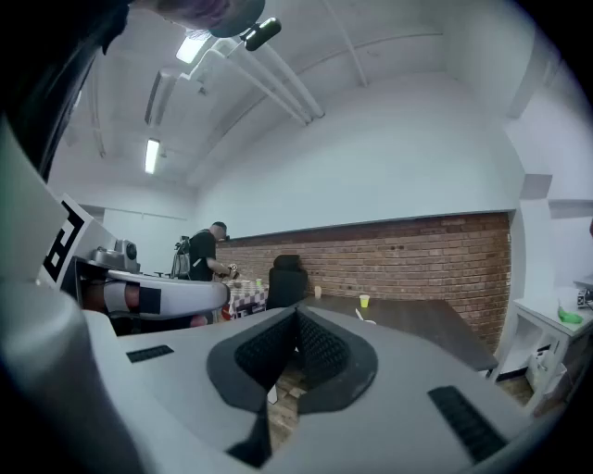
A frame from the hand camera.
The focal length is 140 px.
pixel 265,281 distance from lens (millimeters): 1728
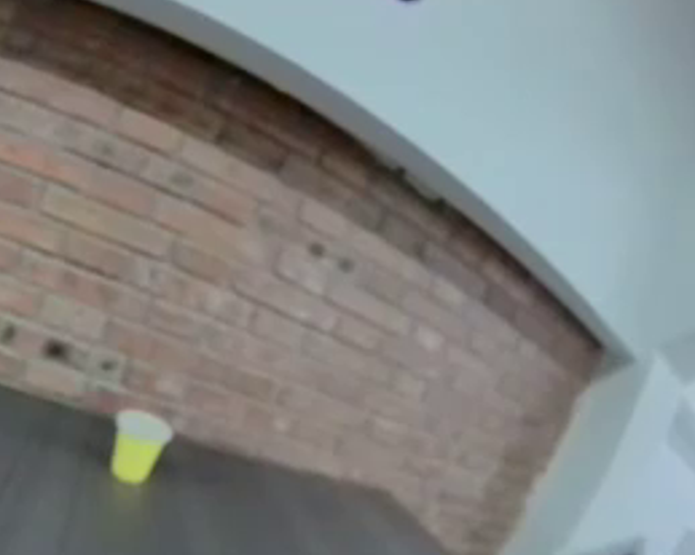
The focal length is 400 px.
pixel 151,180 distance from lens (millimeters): 611
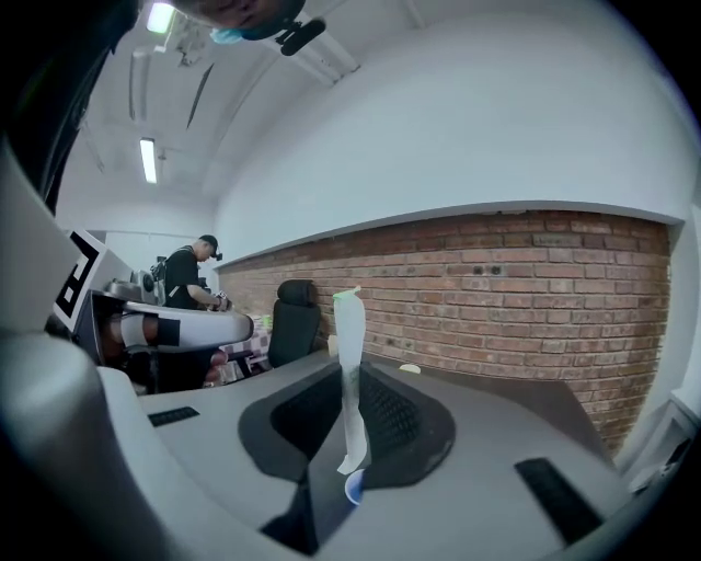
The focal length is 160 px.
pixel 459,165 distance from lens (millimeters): 447
